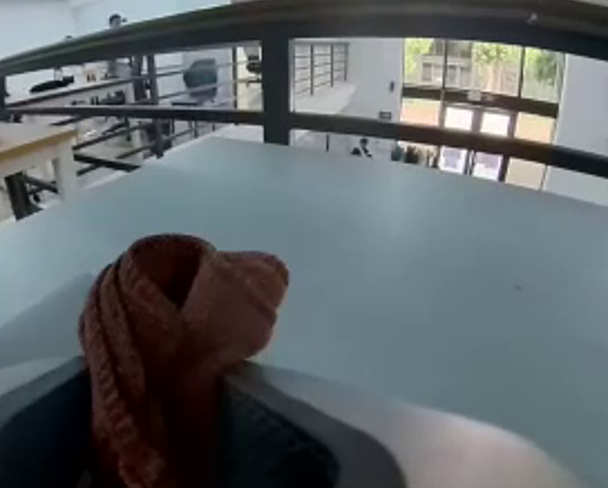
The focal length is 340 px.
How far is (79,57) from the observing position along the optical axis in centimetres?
76.3

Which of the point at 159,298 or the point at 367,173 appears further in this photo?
the point at 367,173

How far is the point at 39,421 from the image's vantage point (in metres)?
0.064

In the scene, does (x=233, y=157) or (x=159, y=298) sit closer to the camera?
(x=159, y=298)

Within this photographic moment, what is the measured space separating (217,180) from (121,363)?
374 millimetres

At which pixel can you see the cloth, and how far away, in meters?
(173,352), 0.090 meters

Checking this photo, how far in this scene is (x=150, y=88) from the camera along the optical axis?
2137 millimetres

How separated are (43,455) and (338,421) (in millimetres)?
76

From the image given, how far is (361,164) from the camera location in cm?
52.8

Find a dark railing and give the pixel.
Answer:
(504, 27)

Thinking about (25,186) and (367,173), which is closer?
(367,173)

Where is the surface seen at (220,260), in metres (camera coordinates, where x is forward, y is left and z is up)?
(0.100, 0.024, -0.005)

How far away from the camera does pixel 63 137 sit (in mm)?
726

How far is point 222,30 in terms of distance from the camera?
0.603 metres

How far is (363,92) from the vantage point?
625.7 centimetres

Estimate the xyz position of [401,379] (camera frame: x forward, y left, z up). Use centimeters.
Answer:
(20.5, -5.8, -7.6)

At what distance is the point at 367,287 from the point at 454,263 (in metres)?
0.096

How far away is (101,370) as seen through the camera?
0.275 ft

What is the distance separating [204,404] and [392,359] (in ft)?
0.491
